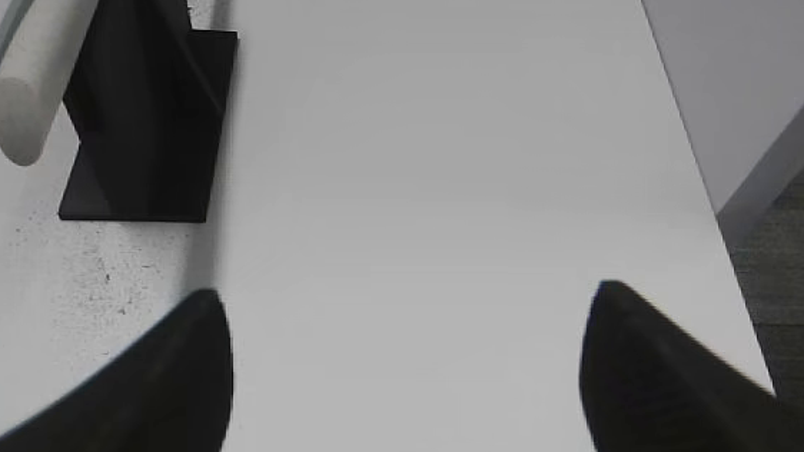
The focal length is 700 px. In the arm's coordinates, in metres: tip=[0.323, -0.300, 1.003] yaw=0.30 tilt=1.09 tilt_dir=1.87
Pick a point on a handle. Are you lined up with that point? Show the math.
Handle: pixel (46, 37)
Going straight down, the gripper lands: below the image
Offset right in the image ≈ -0.135 m
Offset up in the image ≈ 0.160 m
Image right, in the arm's axes = (cos(yaw), sin(yaw)) = (cos(0.30), sin(0.30)) = (0.955, 0.296)
Image up, in the arm's axes = (-sin(yaw), cos(yaw)) = (-0.296, 0.955)
Move = offset right * image right + offset up * image up = -0.135 * (0.955, 0.296) + 0.160 * (-0.296, 0.955) = (-0.176, 0.113) m
Target = tip + move = (0.323, -0.300) + (-0.176, 0.113) = (0.147, -0.187) m
Length of the move = sqrt((-0.176)^2 + 0.113^2) = 0.209 m
Lined up (within 0.02 m)? 0.209 >= 0.02, so no
